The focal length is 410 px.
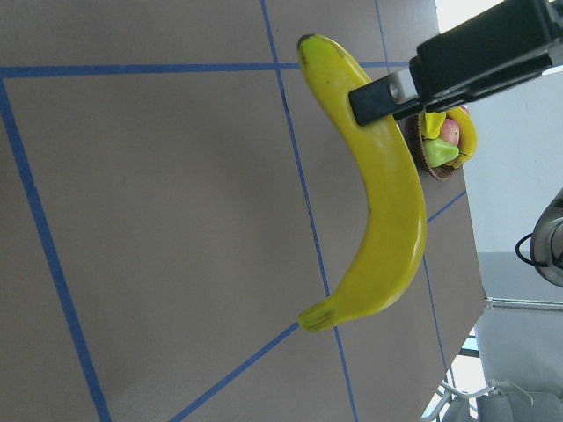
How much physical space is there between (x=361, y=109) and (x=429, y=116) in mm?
803

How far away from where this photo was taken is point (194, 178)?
0.511m

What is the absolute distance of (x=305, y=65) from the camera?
9.99 inches

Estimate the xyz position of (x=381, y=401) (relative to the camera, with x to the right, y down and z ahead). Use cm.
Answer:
(20.0, 37.8, 81.6)

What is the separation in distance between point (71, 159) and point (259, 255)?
0.280 meters

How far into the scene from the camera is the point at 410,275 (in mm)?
244

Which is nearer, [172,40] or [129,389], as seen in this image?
[129,389]

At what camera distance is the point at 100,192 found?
0.422m

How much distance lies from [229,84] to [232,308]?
0.306m

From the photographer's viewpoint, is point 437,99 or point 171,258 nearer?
point 437,99

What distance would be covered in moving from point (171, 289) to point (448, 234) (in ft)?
2.970

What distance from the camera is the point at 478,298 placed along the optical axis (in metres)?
1.321

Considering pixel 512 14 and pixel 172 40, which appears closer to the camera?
pixel 512 14

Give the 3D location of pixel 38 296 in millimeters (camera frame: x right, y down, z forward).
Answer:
(-222, 77, 371)

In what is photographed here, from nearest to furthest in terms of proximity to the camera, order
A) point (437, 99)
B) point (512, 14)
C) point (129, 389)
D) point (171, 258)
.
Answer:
point (512, 14), point (437, 99), point (129, 389), point (171, 258)

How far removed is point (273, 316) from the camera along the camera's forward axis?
23.59 inches

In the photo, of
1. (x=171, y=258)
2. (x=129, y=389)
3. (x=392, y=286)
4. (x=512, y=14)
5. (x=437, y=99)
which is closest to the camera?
(x=512, y=14)

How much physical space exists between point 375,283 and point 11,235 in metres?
0.316

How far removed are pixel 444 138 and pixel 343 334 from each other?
1.864ft

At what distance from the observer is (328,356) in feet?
2.277

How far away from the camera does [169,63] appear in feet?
1.625

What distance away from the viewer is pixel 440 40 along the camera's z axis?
0.193 metres

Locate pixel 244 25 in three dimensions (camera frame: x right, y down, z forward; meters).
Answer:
(-0.054, -0.275, 0.598)
